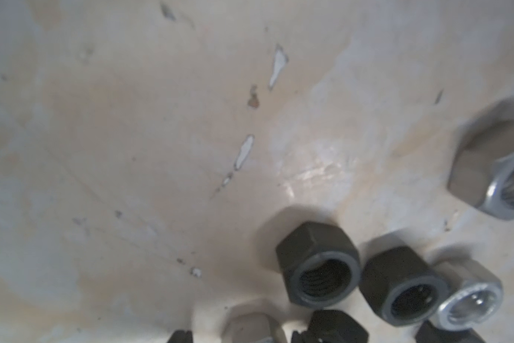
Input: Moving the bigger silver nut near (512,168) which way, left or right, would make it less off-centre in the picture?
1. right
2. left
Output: 2. left
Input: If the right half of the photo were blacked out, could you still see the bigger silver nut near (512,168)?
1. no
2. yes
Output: 1. no
